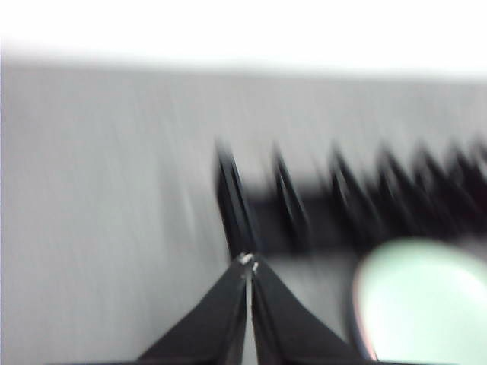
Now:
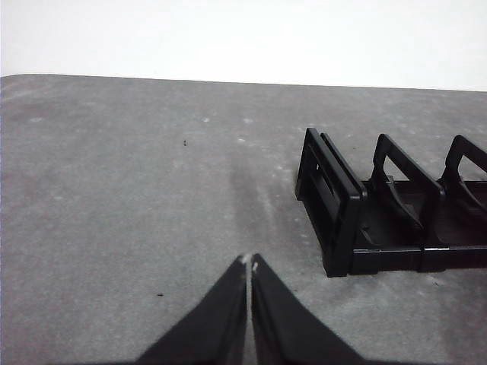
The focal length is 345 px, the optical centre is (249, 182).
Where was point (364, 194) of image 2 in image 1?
[250, 220]
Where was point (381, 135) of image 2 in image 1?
[277, 155]
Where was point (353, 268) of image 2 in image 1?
hidden
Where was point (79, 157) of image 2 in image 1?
[19, 163]
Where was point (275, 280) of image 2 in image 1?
on the gripper
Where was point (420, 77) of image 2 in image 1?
[340, 62]
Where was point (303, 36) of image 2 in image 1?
[233, 21]
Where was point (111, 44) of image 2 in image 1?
[38, 25]
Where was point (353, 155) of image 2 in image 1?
[266, 153]
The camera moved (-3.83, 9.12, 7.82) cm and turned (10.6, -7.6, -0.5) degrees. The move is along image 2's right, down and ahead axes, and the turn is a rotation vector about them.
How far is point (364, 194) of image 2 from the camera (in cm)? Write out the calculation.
In image 1: (250, 220)
Lens distortion: small
With the camera's turn undone = (250, 220) rotated by (-10.6, 7.6, 0.5) degrees = (296, 288)
Shift in y = 288 - 194 = 94 px
Pixels from centre = 288 - 182 = 106 px
Depth = (focal length * move down - pixels from centre * move ahead) / shift = (345 * 9.12 - 106 * 7.82) / 94 = (3146.4 - 828.92) / 94 = 2317.48 / 94 = 24.7 cm
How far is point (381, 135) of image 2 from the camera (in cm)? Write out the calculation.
In image 1: (277, 155)
Lens distortion: small
With the camera's turn undone = (277, 155) rotated by (-10.6, 7.6, 0.5) degrees = (324, 220)
Shift in y = 220 - 135 = 85 px
Pixels from centre = 220 - 182 = 38 px
Depth = (focal length * move down - pixels from centre * move ahead) / shift = (345 * 9.12 - 38 * 7.82) / 85 = (3146.4 - 297.16) / 85 = 2849.24 / 85 = 33.5 cm
